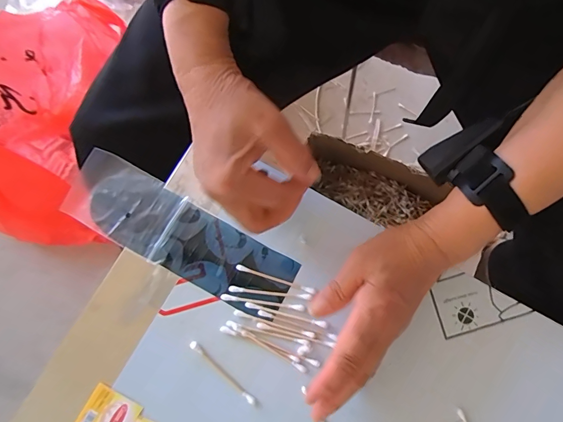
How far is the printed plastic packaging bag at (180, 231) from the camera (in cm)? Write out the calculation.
Edges: (79, 172), (284, 293)
Actual span ≈ 21.1 cm
Apparent span = √((284 − 79)² + (293 − 172)²) = 238 px
Focal length ≈ 390 px
Depth = focal length × actual span ÷ apparent span = 390 × 21.1 ÷ 238 = 34.6 cm
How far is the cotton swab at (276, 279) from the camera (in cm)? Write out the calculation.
Edges: (235, 266), (316, 293)
Actual span ≈ 7.5 cm
Apparent span = √((316 − 235)² + (293 − 266)²) = 85 px
Depth = focal length × actual span ÷ apparent span = 390 × 7.5 ÷ 85 = 34.4 cm
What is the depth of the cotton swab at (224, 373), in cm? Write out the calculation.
Edges: (190, 342), (257, 405)
Actual span ≈ 7.8 cm
Apparent span = √((257 − 190)² + (405 − 342)²) = 92 px
Depth = focal length × actual span ÷ apparent span = 390 × 7.8 ÷ 92 = 33.1 cm
